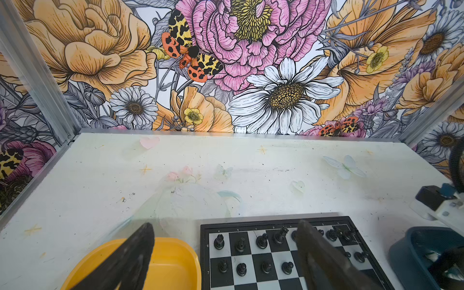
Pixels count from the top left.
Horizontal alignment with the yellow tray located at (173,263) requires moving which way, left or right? left
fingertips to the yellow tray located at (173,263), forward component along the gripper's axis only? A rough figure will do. 9 centimetres
